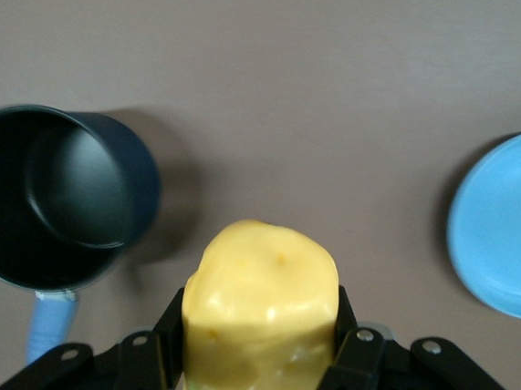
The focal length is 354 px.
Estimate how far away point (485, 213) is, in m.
0.36
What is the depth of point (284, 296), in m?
0.12
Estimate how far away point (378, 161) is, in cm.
36.5
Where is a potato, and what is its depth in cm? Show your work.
Location: (261, 302)
Edge pixels: (181, 305), (337, 305)
Apparent span = 337 - 181 = 156 px
Physical span ≈ 5.7 cm
Depth = focal length * physical span / apparent span = 354 * 5.7 / 156 = 12.9 cm
